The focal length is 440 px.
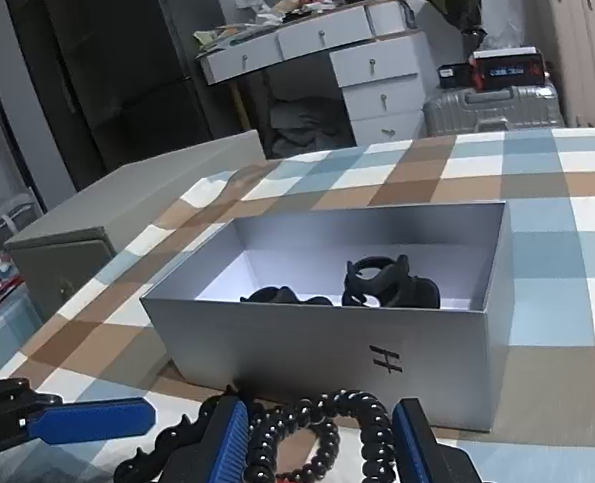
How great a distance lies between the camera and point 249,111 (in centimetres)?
218.3

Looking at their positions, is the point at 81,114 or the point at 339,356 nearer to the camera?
the point at 339,356

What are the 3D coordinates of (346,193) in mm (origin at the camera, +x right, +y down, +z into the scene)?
(52, -53, 479)

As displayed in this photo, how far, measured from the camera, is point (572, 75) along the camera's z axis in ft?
4.231

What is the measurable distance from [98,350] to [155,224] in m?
0.265

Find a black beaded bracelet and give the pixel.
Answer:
(320, 471)

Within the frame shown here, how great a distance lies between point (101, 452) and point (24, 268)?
669 millimetres

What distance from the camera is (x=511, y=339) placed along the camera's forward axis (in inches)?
8.25

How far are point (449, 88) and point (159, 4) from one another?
1.366 metres

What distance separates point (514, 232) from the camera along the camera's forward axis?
0.304 meters

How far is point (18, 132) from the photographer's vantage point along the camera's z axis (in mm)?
2723

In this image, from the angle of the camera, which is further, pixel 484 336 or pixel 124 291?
pixel 124 291

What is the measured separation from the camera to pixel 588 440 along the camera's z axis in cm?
13.9

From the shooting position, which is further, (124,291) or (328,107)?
(328,107)

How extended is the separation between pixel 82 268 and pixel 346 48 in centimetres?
142.8

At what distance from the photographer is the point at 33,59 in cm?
237.3

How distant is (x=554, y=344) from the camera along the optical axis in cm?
19.4

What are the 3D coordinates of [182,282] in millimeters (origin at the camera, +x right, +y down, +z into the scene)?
(-70, 24, 263)
